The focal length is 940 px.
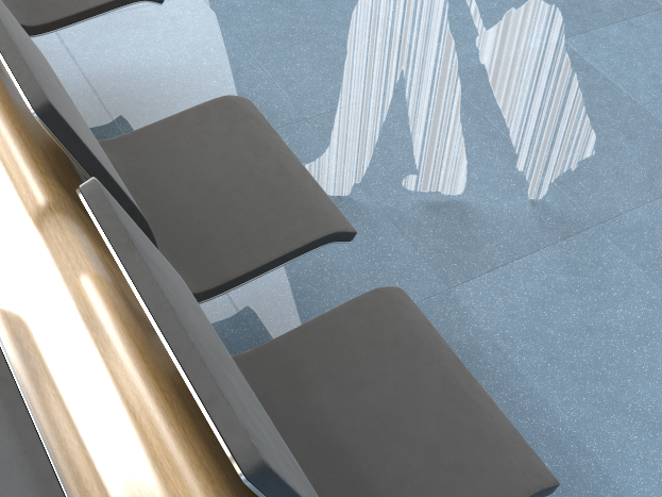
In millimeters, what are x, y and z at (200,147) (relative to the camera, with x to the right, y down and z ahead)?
(-280, -217, 2046)

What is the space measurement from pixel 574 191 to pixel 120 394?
1.77 meters

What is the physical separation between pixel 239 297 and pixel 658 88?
158cm

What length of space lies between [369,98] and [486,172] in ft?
1.65

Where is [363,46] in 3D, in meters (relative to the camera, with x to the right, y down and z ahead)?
(0.08, -0.47, 2.20)

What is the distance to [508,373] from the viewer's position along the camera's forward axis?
2167mm

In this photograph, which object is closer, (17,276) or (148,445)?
(148,445)

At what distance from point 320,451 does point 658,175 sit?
62.0 inches

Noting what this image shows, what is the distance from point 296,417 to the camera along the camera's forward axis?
161cm

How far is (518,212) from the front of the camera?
2.54 metres

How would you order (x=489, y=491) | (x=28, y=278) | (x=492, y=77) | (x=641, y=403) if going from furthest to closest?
1. (x=492, y=77)
2. (x=641, y=403)
3. (x=489, y=491)
4. (x=28, y=278)

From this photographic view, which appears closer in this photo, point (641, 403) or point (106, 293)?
point (106, 293)

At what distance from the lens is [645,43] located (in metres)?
3.15

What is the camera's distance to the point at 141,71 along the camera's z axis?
9.43ft

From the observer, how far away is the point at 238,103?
2145 mm

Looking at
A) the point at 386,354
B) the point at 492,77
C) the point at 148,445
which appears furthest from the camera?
the point at 492,77

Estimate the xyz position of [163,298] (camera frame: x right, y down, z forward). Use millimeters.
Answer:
(-194, 58, 1108)

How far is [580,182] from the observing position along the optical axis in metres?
2.64

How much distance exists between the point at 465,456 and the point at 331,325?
1.15ft

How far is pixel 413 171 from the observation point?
8.18 feet

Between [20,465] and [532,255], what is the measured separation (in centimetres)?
170

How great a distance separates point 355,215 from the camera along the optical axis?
2498mm

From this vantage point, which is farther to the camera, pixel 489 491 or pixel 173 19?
pixel 173 19
